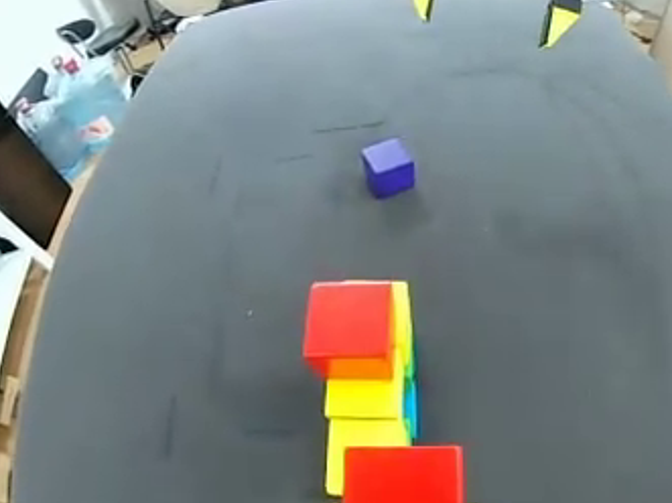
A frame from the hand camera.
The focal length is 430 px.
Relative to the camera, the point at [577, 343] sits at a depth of 247 millimetres.
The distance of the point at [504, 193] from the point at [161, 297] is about 286 millimetres.
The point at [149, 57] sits 2268 millimetres from the camera.
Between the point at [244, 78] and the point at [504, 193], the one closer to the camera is the point at [504, 193].
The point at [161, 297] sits 328 millimetres from the camera.
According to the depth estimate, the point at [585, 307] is 259 millimetres from the camera.
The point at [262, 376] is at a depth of 275 millimetres.
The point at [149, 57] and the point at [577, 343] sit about 2739 millimetres from each other.
